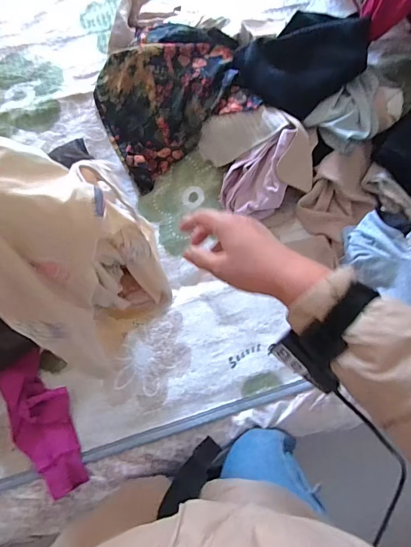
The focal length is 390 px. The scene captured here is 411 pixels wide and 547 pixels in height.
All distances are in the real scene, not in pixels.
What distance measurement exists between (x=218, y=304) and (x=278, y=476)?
1.234 feet

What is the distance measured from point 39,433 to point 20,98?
0.815 meters

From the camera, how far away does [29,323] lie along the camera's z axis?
15.65 inches

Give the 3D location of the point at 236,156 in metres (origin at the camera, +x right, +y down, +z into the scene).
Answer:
(0.074, -0.279, 0.927)

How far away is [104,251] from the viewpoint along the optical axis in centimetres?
41.6

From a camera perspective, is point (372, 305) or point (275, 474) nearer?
point (372, 305)

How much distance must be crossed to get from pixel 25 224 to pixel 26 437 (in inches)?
27.34

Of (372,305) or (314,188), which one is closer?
(372,305)

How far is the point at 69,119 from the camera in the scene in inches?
38.88

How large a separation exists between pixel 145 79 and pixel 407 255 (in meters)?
0.705

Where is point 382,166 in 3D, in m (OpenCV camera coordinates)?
(0.418, -0.252, 0.915)

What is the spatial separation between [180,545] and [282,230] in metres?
0.795

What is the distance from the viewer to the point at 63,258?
0.332 metres

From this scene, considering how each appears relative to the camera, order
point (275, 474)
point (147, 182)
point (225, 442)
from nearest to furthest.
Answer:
point (275, 474) → point (225, 442) → point (147, 182)

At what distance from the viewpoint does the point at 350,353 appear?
314 millimetres

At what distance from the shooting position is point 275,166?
2.869 ft

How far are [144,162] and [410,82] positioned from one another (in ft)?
2.391

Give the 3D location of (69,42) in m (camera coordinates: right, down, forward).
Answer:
(-0.365, -0.619, 1.036)

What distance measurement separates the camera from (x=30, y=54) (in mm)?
1025

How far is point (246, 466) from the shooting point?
68.6cm

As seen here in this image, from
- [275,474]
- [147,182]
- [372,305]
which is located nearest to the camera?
[372,305]

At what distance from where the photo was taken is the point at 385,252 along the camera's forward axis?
820 millimetres
